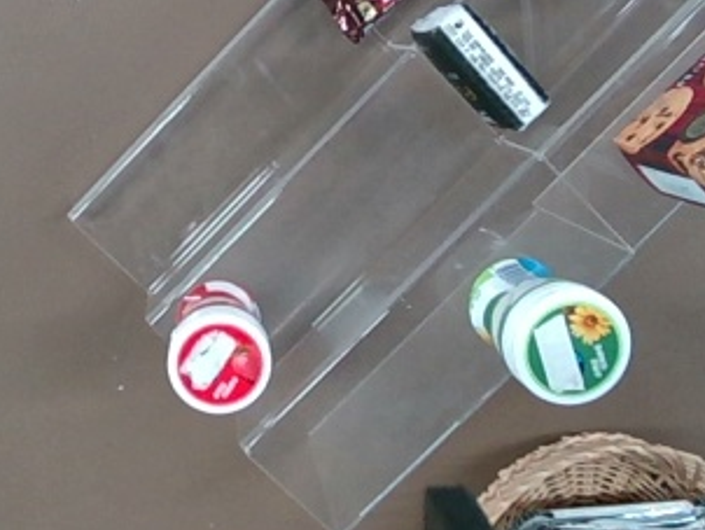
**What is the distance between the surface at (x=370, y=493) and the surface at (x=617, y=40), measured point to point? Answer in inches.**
About 13.0 in, straight-line.

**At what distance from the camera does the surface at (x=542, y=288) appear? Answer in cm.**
The surface at (x=542, y=288) sits about 40.3 cm away.

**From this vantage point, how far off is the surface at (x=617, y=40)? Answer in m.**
Approximately 0.619 m.

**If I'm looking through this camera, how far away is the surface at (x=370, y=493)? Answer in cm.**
About 60.7 cm from the camera.

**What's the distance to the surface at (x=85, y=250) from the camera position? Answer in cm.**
61.2 cm or so.

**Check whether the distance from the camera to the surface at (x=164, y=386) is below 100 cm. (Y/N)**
Y

